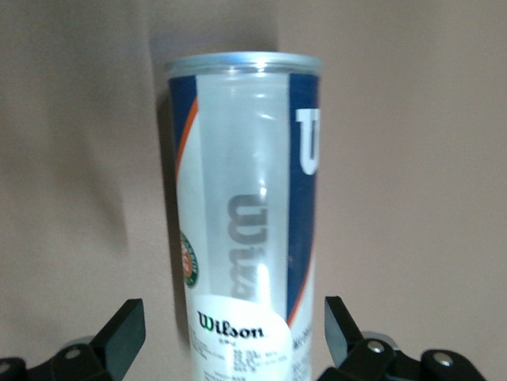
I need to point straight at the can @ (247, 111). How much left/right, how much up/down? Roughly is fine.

Right 0.01 meters, up 0.10 meters

